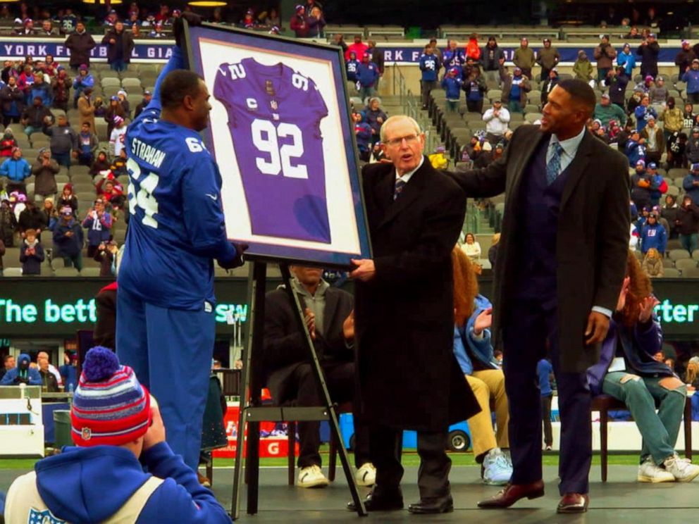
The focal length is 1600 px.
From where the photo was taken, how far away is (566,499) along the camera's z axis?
23.0 feet

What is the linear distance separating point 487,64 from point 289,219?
29.9m

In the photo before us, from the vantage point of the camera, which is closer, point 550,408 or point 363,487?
point 363,487

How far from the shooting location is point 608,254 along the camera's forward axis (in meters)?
7.10

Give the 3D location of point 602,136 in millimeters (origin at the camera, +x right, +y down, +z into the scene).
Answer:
(4924, -2431, 31125)

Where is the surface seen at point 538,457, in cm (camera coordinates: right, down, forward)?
(87, 89, 732)

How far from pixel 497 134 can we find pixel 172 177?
82.6 ft

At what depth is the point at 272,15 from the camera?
42.5 metres

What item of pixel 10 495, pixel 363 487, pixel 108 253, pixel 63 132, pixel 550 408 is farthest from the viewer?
pixel 63 132

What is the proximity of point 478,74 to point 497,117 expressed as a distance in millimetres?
3800

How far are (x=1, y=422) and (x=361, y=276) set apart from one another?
868 cm

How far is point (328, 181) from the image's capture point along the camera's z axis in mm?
7215

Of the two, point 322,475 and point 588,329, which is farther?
point 322,475

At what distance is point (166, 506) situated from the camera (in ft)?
11.9

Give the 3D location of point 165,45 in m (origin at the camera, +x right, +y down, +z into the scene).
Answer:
(-4.35, -5.12, 37.81)

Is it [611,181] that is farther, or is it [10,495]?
[611,181]

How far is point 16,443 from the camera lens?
1392 cm

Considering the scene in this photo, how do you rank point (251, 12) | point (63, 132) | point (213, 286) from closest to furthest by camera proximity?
point (213, 286) < point (63, 132) < point (251, 12)

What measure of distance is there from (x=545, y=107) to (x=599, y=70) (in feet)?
97.2

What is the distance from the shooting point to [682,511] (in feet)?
23.0

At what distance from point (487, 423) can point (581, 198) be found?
7.41ft

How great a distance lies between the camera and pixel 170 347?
6.40m

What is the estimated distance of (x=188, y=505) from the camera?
366cm
